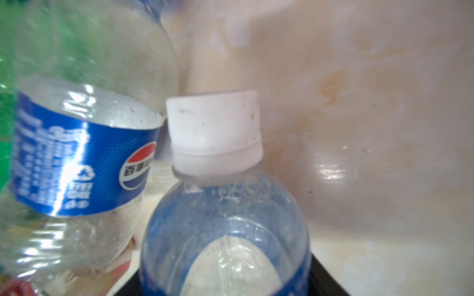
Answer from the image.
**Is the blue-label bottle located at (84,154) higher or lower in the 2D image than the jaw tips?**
higher

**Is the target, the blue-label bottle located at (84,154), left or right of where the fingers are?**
left

